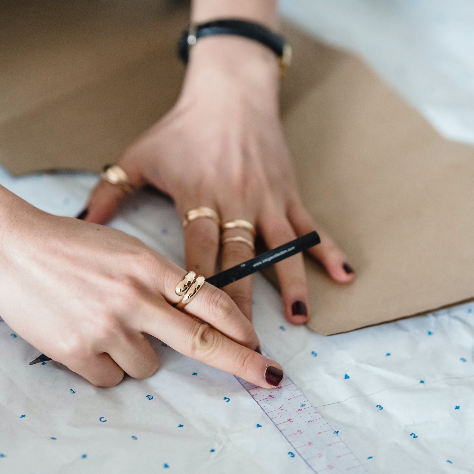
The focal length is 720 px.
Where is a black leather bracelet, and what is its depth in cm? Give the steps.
Position in the image: (237, 31)
Endpoints: (183, 32), (288, 44)
Apparent size = √((288 − 183)² + (44 − 32)²) = 106 px
Actual size ≈ 6.9 cm
Depth = focal length × actual size ÷ apparent size = 720 × 6.9 ÷ 106 = 46.9 cm
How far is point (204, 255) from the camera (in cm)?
37.3
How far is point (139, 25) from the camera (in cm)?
54.0
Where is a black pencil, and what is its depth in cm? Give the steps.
Position in the image: (250, 266)
Endpoints: (29, 363), (318, 235)
Apparent size = √((318 − 29)² + (363 − 235)²) = 316 px
Actual size ≈ 15.9 cm
Depth = focal length × actual size ÷ apparent size = 720 × 15.9 ÷ 316 = 36.2 cm
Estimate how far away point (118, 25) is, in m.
0.538
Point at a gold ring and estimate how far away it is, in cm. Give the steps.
Position in the image: (201, 214)
Endpoints: (184, 216), (217, 215)
Apparent size = √((217 − 184)² + (216 − 215)²) = 33 px
Actual size ≈ 1.8 cm
Depth = focal length × actual size ÷ apparent size = 720 × 1.8 ÷ 33 = 39.3 cm
